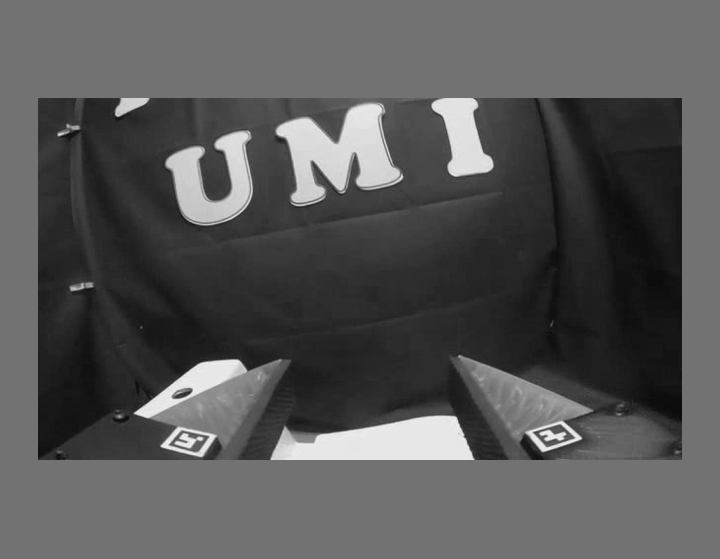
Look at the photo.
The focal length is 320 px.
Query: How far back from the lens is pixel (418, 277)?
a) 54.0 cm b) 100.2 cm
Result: b)
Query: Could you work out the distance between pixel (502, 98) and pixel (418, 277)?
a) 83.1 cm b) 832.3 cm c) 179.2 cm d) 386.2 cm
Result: a)
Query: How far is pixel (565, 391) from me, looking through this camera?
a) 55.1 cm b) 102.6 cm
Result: b)
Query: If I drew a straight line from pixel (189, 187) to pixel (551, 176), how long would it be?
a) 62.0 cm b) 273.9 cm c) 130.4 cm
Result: c)
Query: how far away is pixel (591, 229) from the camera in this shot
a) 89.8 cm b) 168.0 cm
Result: a)
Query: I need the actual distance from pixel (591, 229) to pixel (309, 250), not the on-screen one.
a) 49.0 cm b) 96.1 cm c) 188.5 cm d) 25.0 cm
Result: b)
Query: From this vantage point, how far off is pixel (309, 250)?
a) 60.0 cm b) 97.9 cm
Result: b)
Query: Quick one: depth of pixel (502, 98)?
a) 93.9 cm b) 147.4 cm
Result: a)
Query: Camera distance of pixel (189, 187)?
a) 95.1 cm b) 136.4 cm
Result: a)
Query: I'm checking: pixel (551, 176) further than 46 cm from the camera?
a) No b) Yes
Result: b)
